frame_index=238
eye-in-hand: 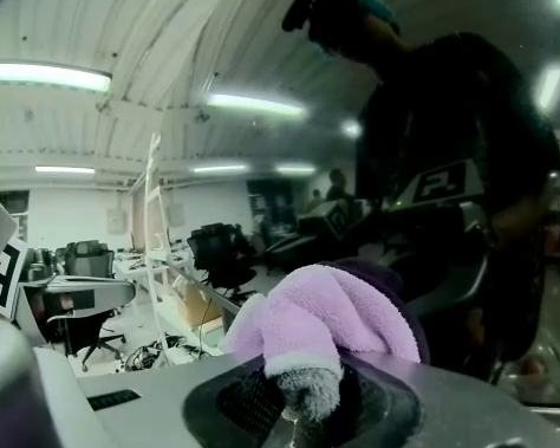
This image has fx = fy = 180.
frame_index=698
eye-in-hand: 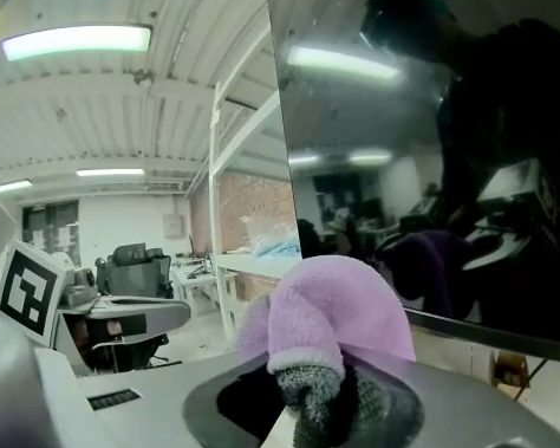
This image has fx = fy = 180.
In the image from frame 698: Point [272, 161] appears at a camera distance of 0.85 m.
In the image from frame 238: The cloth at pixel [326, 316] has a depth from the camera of 0.08 m.
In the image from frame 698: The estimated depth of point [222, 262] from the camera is 0.78 m.
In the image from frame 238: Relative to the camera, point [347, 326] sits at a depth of 0.07 m.
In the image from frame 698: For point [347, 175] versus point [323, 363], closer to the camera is point [323, 363].
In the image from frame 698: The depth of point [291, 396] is 0.05 m.
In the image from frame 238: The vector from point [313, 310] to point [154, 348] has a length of 2.19 m.
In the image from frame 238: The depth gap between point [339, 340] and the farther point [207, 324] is 0.86 m.
